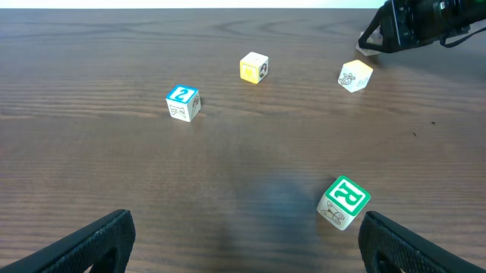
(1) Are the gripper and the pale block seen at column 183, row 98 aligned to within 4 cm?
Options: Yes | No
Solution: No
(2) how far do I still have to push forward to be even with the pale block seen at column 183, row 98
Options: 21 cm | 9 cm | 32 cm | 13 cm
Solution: 21 cm
